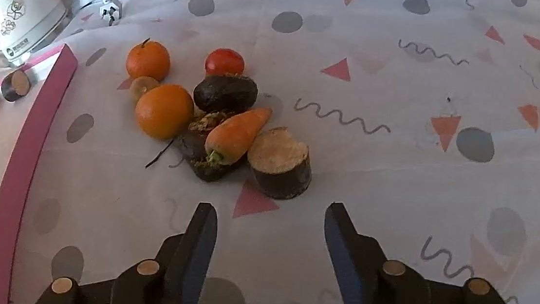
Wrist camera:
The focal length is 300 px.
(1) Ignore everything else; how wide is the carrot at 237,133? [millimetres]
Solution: Approximately 19 millimetres.
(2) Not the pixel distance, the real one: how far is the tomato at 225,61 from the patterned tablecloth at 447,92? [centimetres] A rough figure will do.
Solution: approx 17 centimetres
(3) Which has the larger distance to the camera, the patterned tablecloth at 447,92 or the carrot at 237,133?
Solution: The patterned tablecloth is more distant.
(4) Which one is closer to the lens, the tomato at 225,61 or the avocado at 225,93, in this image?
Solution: The avocado is closest.
